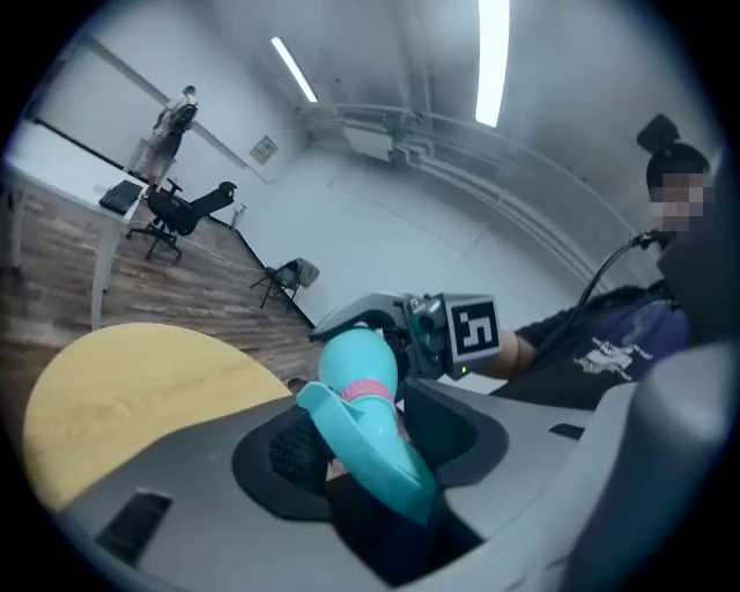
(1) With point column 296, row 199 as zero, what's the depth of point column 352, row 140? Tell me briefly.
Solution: Looks like -0.68 m.
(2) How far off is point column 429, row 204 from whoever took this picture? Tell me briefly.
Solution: Maybe 2.57 m.
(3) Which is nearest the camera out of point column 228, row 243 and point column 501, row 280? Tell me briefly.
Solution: Pretty sure it's point column 501, row 280.
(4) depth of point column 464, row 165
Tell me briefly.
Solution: Depth: 2.21 m.
